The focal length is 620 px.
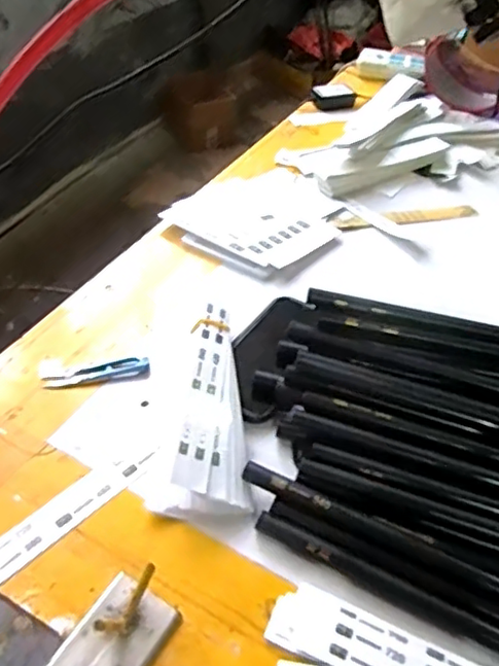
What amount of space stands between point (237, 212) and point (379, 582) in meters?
0.487

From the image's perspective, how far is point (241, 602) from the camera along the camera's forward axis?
47.3cm

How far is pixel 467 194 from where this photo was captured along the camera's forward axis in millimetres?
885

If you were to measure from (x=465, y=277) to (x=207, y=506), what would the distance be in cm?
45.0

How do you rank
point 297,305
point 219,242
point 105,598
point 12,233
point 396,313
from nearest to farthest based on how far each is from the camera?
1. point 105,598
2. point 396,313
3. point 297,305
4. point 219,242
5. point 12,233

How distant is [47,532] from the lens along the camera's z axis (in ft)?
1.646

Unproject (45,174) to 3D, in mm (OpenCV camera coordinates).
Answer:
(-629, -494, 1883)

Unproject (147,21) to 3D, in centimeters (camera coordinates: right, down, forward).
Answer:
(-34.3, -105.7, 201.0)

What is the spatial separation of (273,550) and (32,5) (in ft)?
5.580

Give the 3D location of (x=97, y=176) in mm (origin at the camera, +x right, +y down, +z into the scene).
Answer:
(-526, -546, 2107)

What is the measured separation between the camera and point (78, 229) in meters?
1.820

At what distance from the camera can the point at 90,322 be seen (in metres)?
0.658

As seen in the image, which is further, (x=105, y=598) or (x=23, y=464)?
(x=23, y=464)

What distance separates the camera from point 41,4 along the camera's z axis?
167.6 centimetres

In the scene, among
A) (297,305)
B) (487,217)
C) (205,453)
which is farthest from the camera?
(487,217)

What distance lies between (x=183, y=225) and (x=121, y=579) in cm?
45.7

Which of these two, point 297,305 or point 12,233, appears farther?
point 12,233

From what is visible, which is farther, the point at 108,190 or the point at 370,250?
the point at 108,190

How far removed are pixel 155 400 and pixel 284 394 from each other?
0.125 metres

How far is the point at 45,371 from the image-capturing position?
60.6cm

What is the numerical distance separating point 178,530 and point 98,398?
6.08 inches

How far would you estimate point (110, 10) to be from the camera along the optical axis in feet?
6.374

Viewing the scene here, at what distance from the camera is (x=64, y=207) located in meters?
1.870
